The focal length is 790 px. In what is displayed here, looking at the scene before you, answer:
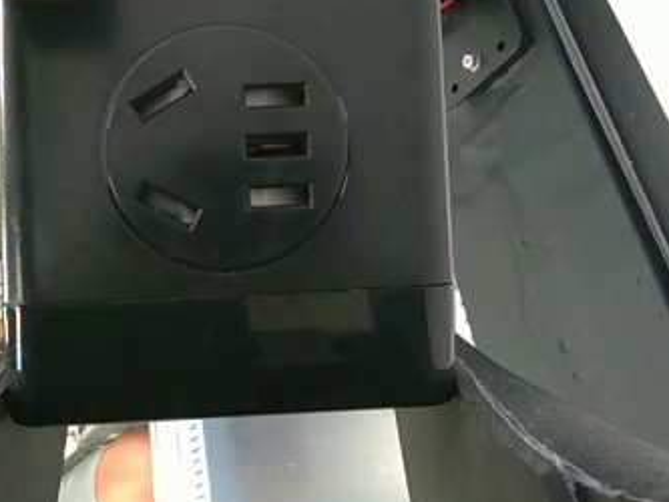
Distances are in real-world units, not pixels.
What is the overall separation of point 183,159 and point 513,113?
38.1 centimetres

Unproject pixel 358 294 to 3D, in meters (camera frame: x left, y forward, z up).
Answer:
(-0.003, 0.105, -0.006)

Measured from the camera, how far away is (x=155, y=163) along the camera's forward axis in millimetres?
98

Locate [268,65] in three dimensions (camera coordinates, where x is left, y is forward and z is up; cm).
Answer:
(0.9, 10.0, 2.4)

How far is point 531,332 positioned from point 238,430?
13.23 inches

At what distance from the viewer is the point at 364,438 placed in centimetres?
53.8

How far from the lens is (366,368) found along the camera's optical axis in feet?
0.347

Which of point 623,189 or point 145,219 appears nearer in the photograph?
point 145,219

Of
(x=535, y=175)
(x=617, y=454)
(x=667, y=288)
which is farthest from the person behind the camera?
(x=535, y=175)

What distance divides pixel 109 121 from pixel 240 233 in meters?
0.022

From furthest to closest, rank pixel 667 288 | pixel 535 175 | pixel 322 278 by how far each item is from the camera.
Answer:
pixel 535 175, pixel 667 288, pixel 322 278

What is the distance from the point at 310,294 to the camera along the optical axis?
10.3cm

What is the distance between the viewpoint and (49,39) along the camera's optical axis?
0.096m

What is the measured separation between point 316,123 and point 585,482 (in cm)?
5.3

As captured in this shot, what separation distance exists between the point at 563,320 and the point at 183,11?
0.348 m

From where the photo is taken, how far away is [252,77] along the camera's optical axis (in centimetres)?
9.9

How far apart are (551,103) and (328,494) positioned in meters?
0.308

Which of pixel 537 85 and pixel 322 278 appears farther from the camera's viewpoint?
pixel 537 85

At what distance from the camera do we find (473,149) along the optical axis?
1.567ft

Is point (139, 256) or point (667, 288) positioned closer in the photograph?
point (139, 256)

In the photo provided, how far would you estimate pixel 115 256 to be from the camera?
0.325ft

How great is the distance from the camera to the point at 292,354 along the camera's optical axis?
10.4cm

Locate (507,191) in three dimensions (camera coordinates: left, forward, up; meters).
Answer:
(-0.096, 0.452, 0.034)
